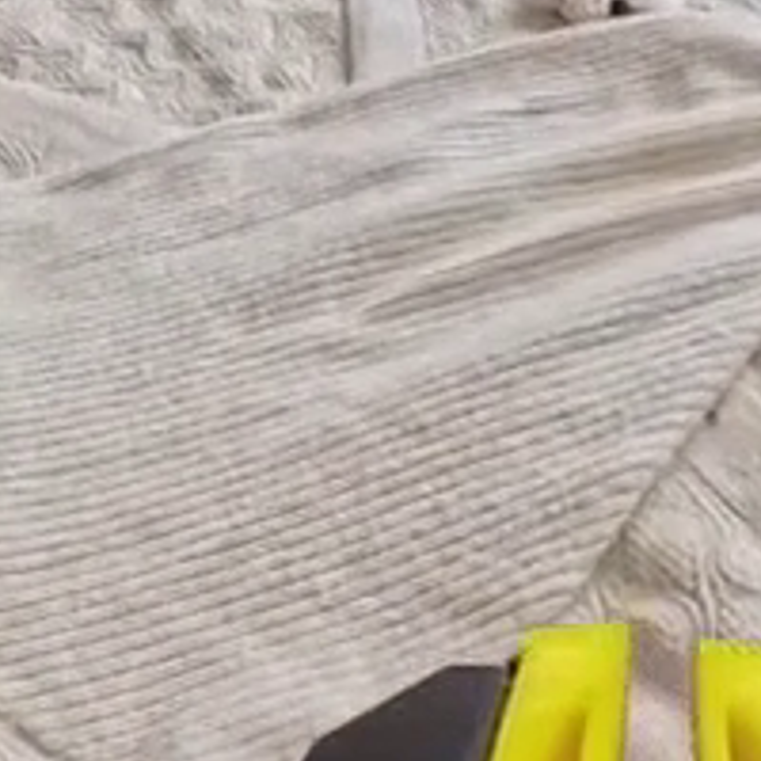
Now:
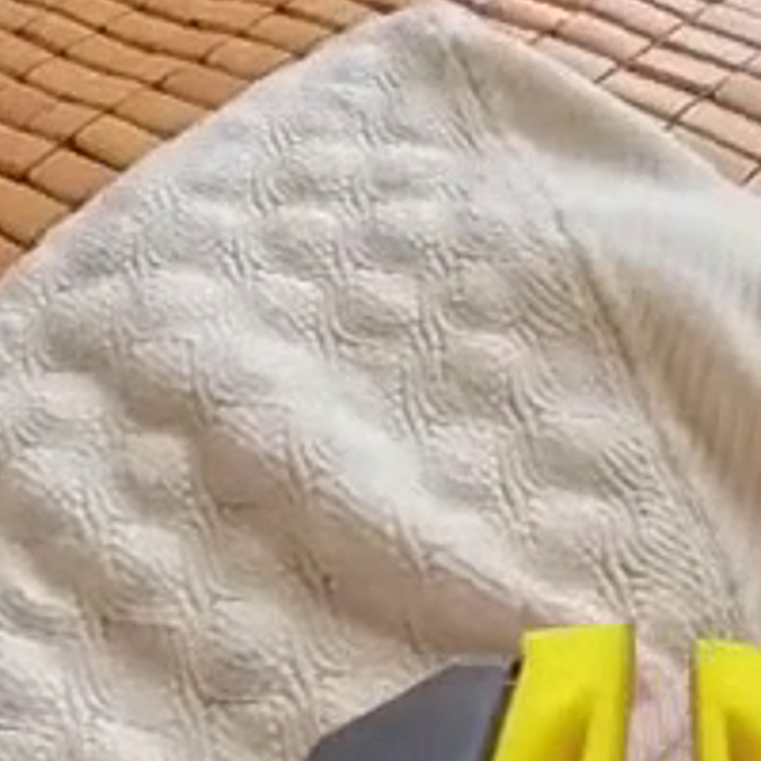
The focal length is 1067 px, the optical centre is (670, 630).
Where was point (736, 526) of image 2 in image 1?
out of view
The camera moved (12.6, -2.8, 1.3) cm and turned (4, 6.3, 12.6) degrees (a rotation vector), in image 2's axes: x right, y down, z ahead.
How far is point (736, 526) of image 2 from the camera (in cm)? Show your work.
Match in image 1: out of view, so can't triangulate
Depth ≈ 29.8 cm
